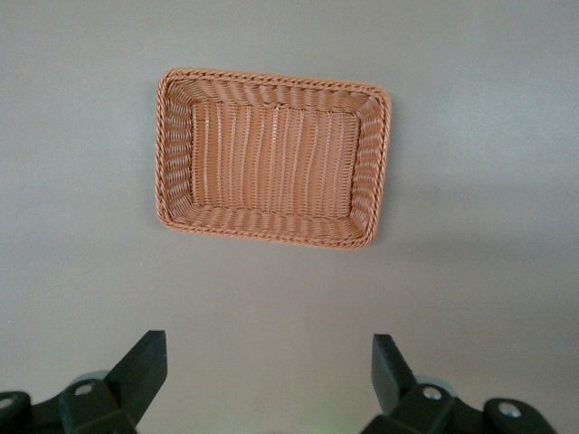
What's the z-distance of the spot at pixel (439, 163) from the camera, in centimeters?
Estimated at 57cm.
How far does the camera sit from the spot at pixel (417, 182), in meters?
Depth: 0.58m.
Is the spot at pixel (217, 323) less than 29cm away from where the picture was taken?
No
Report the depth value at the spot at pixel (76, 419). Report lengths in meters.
0.09m.
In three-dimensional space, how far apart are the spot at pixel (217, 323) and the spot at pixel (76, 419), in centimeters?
Around 57cm.
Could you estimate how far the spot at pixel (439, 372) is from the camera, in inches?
Roughly 25in from the viewpoint.
